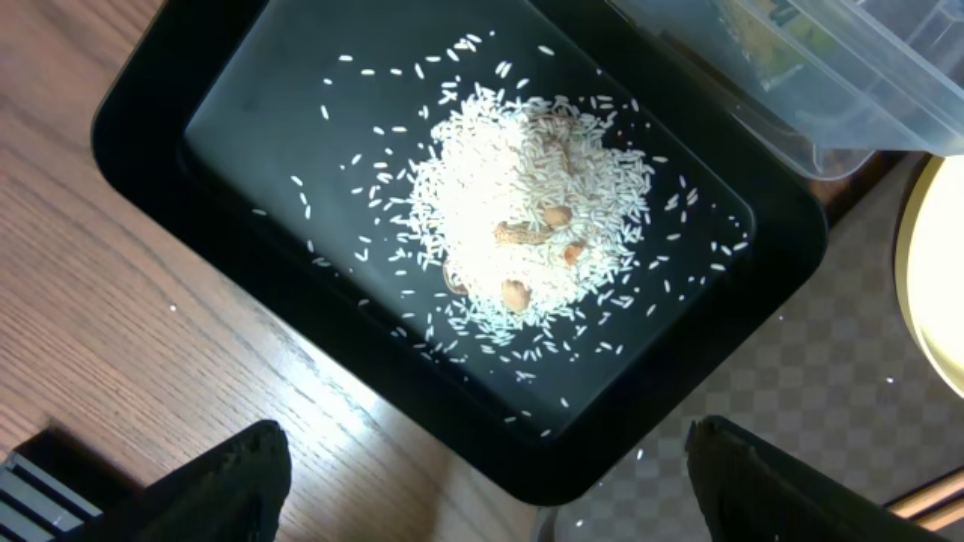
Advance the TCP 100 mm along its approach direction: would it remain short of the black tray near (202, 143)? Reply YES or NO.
YES
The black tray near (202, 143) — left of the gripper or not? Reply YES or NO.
YES
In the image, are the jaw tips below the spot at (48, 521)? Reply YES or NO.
NO
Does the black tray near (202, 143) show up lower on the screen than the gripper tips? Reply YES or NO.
NO
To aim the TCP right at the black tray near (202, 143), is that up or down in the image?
up
